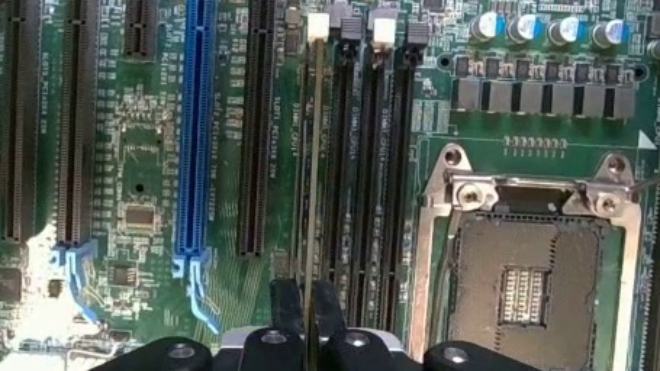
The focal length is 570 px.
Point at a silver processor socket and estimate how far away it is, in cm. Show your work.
Pixel: (524, 278)
Opposite edges: (415, 265), (636, 279)
Apparent span = √((636 − 415)² + (279 − 265)²) = 221 px
Real span ≈ 7.7 cm
Distance = focal length × real span / apparent span = 570 × 7.7 / 221 = 19.9 cm
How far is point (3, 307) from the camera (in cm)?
20.0
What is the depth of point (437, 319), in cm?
19.6
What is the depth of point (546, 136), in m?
0.19
